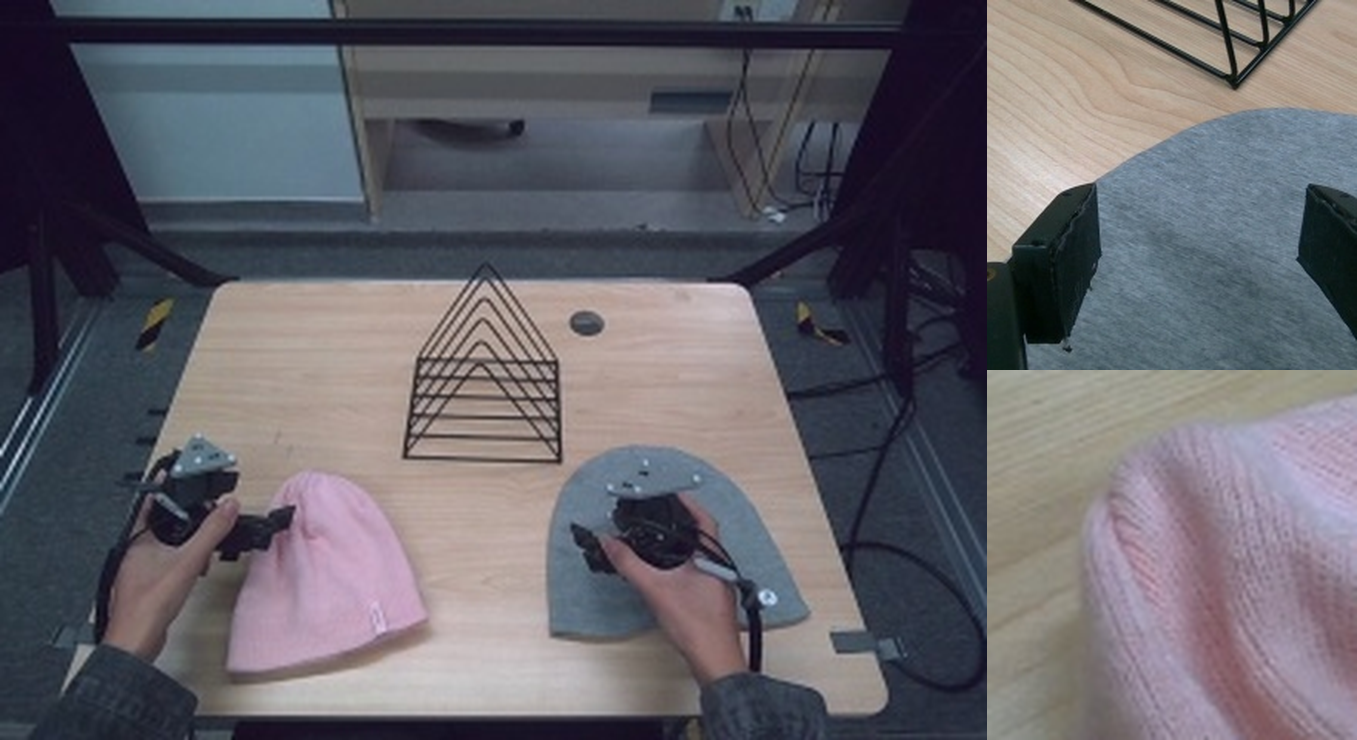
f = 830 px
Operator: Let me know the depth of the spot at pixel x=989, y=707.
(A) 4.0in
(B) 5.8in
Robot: (B) 5.8in
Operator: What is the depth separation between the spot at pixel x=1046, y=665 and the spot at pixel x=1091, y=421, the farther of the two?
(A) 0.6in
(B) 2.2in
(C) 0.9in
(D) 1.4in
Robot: (D) 1.4in
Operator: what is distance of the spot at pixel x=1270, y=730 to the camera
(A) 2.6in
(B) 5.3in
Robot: (B) 5.3in
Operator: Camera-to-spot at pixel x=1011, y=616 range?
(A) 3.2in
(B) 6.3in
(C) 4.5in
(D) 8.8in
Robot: (B) 6.3in
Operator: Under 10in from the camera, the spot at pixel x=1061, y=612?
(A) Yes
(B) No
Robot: (A) Yes
